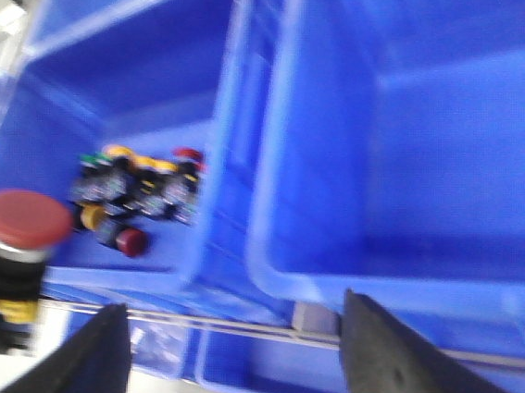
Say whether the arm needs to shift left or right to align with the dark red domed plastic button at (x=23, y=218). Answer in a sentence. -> Aligning the TCP with the dark red domed plastic button at (x=23, y=218) requires a shift to the left.
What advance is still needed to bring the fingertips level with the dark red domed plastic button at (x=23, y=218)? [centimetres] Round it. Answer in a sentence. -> The dark red domed plastic button at (x=23, y=218) lies ahead of the gripper tips, along the gripper axis, by 9 centimeters.
